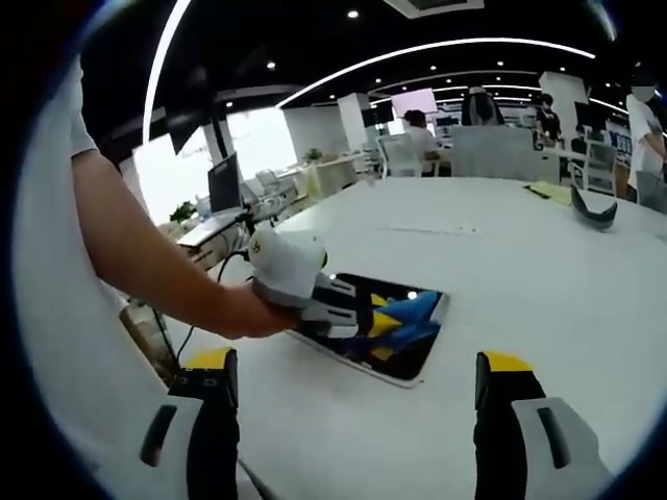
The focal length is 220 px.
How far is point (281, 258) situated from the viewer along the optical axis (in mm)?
193

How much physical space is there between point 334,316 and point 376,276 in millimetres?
184

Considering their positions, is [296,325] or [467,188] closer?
[296,325]

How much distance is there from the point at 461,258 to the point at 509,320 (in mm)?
171

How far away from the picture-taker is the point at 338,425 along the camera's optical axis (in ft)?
0.591

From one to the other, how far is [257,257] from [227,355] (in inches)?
4.31

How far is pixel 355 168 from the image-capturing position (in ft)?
15.986

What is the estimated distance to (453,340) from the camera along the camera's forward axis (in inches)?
9.45

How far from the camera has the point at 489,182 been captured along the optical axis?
29.98 inches

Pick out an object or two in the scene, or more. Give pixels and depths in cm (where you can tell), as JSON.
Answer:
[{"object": "mirror", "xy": [417, 355]}, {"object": "blue cloth", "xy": [415, 309], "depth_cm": 26.8}]

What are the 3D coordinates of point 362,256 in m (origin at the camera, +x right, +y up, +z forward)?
(0.031, -0.006, 0.481)

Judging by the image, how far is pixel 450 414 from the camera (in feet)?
0.523

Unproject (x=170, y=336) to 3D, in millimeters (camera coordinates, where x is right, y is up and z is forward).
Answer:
(-418, -195, 363)

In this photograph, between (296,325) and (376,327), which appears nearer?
(296,325)

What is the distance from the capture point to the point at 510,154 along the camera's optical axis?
2.526 ft

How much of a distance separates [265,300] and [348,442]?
0.174 metres

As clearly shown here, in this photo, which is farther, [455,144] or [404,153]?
[404,153]

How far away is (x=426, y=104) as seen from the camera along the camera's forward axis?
2.197 metres
